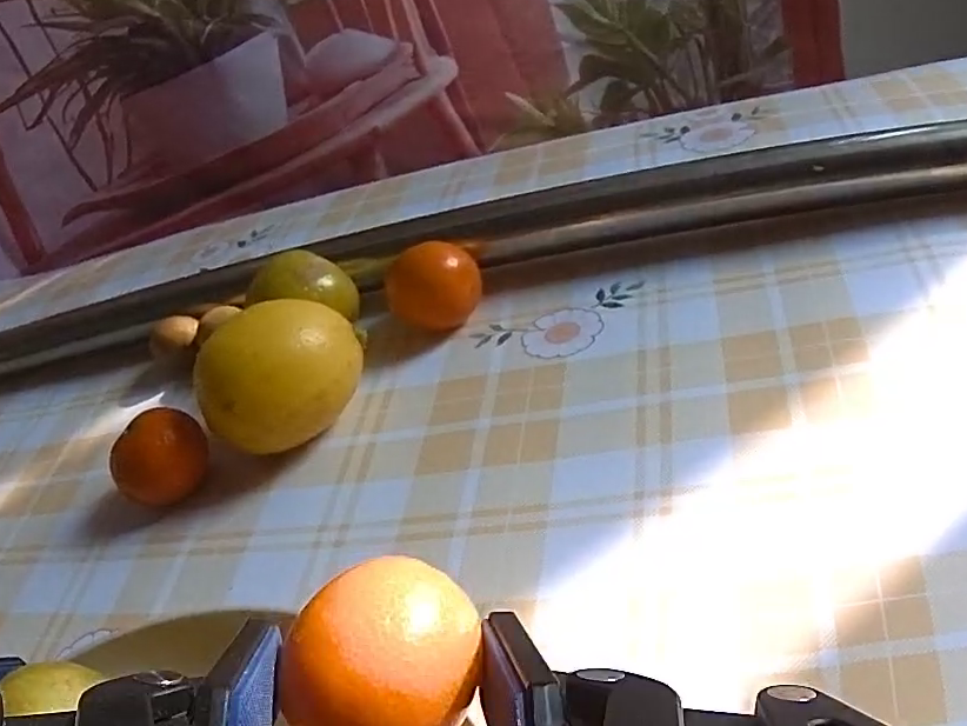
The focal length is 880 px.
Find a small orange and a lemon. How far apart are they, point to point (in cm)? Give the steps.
Small orange: at (435, 285), depth ≈ 34.0 cm
Lemon: at (279, 370), depth ≈ 30.3 cm
Difference across the image ≈ 6.7 cm
Depth difference = 34.0 − 30.3 = 3.7 cm
Distance = √(difference across the image² + depth difference²) = √(6.7² + 3.7²) = 7.7 cm
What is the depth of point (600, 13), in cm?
78.1
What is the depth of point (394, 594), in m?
0.137
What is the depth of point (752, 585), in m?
0.213
